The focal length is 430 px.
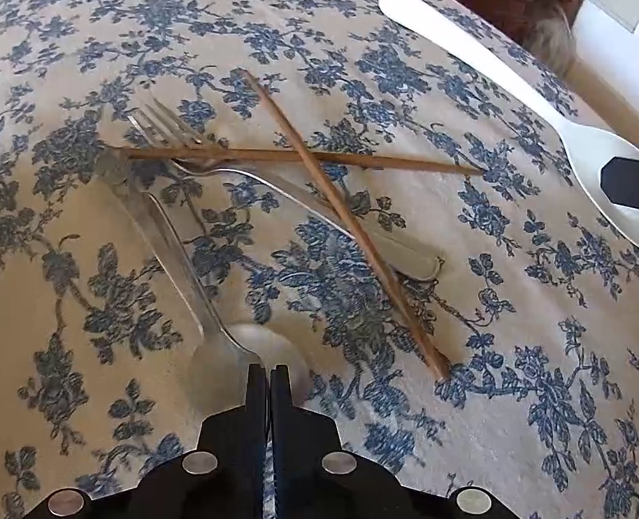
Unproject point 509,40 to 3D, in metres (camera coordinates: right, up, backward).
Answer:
(0.206, 0.229, -0.380)

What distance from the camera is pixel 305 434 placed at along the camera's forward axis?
8.9 centimetres

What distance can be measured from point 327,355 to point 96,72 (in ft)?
0.840

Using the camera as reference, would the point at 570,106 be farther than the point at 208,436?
Yes

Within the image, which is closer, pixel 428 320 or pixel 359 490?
pixel 359 490

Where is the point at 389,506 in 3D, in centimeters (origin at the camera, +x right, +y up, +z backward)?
(1.4, -4.4, -6.8)

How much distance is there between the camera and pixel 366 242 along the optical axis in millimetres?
199

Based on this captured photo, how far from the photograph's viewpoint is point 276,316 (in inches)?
7.05

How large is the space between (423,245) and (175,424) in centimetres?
14.2

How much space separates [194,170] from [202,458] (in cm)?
16.9

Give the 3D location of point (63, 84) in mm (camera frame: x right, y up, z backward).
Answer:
(-179, 128, -250)

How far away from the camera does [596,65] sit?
1.359 meters

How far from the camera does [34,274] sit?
170 millimetres

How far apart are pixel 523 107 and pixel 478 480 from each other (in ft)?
0.924

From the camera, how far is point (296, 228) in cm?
20.5

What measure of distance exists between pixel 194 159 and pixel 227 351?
11.0cm

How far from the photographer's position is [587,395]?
178 millimetres

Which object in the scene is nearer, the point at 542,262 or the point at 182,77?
the point at 542,262

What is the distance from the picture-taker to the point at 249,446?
8.3 centimetres

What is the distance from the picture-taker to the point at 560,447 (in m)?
0.162

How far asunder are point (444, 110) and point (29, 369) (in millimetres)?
290

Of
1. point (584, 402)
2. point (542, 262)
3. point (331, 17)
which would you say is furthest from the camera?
point (331, 17)

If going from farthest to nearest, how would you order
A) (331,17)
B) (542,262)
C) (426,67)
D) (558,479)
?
(331,17), (426,67), (542,262), (558,479)
